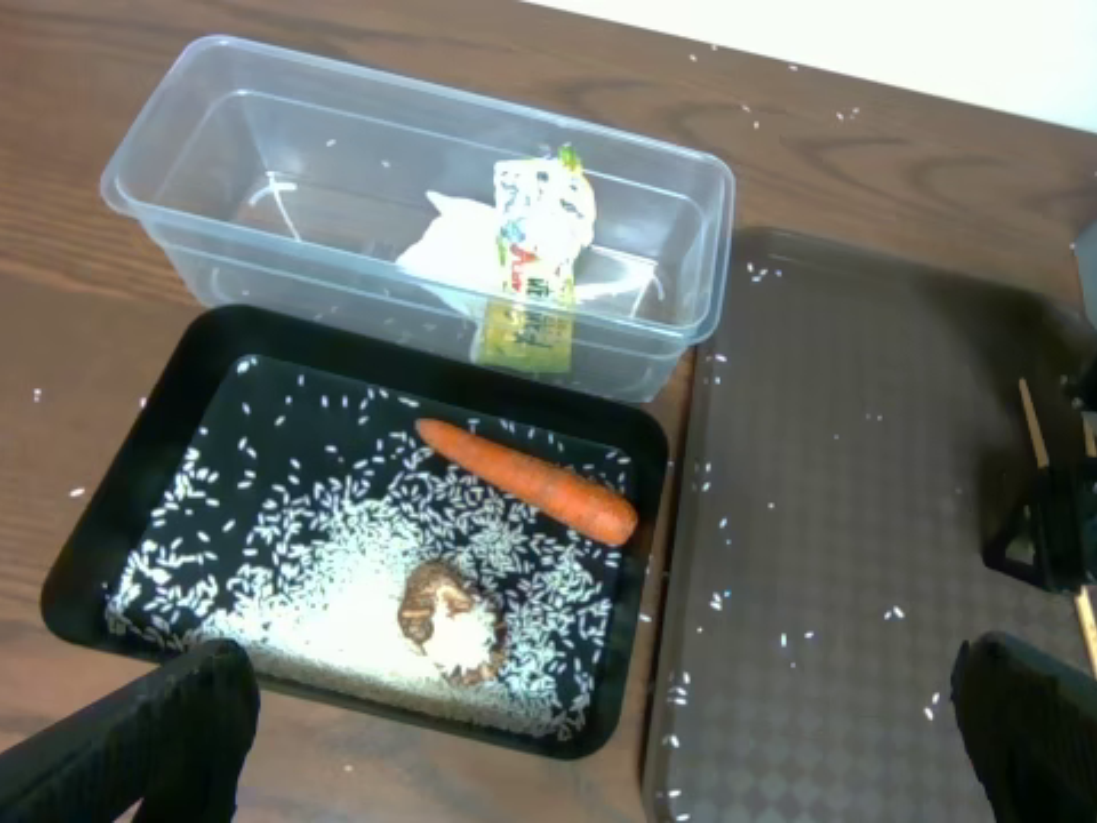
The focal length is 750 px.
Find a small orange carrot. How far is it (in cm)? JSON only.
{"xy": [574, 501], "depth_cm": 40.3}
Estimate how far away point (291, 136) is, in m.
0.468
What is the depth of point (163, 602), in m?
0.371
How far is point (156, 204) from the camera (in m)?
0.390
